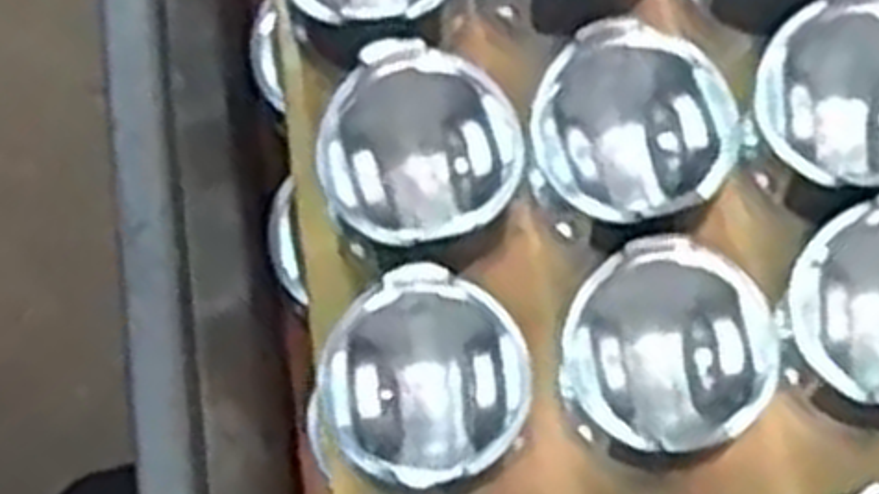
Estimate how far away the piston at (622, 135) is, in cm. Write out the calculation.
Endpoints: (529, 122), (740, 122)
Physical size ≈ 9.0 cm
Size in the image = 740 − 529 = 211 px
Focal length ≈ 1460 px
Distance = focal length × physical size / size in the image = 1460 × 9.0 / 211 = 62.3 cm
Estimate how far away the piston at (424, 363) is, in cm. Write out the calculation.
Endpoints: (424, 262), (424, 493)
Physical size ≈ 9.7 cm
Size in the image = 493 − 262 = 231 px
Distance = focal length × physical size / size in the image = 1460 × 9.7 / 231 = 61.3 cm
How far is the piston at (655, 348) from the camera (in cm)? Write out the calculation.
Endpoints: (668, 236), (668, 461)
Physical size ≈ 9.4 cm
Size in the image = 461 − 236 = 225 px
Distance = focal length × physical size / size in the image = 1460 × 9.4 / 225 = 61.0 cm
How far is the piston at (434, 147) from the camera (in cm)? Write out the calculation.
Endpoints: (421, 41), (421, 251)
Physical size ≈ 9.0 cm
Size in the image = 251 − 41 = 210 px
Distance = focal length × physical size / size in the image = 1460 × 9.0 / 210 = 62.6 cm
